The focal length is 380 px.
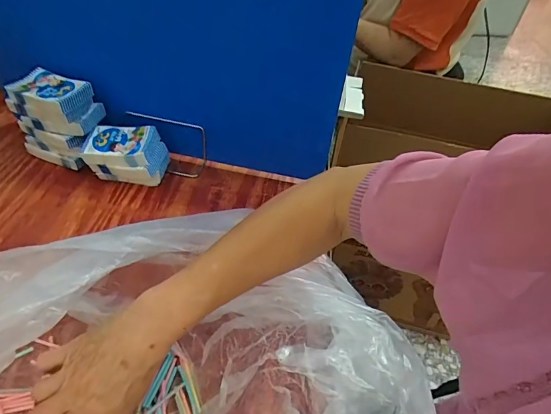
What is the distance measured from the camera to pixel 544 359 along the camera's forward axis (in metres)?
0.22

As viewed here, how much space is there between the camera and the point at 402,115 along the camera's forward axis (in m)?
1.00

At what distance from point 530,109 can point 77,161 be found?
3.496ft

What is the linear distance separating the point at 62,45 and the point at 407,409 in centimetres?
69.1

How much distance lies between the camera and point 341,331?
0.46m

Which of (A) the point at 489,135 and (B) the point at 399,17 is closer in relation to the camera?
(B) the point at 399,17

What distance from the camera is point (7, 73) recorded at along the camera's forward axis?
636 millimetres

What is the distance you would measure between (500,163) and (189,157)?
0.55m

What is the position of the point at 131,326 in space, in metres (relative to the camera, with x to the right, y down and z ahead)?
(-0.128, 0.106, 0.335)

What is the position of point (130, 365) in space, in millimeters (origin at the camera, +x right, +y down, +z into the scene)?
(-128, 140, 333)

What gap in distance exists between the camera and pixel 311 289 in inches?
17.62

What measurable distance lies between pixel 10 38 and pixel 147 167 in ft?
0.95

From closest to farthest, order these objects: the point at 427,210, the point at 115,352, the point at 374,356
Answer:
the point at 427,210 → the point at 115,352 → the point at 374,356

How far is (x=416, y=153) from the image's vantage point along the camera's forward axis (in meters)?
0.32

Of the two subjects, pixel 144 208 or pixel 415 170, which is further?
pixel 144 208

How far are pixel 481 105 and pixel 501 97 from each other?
4.8 centimetres

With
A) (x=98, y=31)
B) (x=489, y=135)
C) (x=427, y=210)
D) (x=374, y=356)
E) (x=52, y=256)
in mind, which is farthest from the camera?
(x=489, y=135)

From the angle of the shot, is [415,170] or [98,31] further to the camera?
[98,31]

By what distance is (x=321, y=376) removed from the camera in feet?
1.34

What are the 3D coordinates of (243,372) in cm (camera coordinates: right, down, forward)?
(-3.4, 17.3, 39.7)

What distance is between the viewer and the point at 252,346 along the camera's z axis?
415 millimetres

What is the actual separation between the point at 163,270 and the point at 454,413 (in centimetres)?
37.1

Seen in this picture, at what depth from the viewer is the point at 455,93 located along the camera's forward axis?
961 millimetres
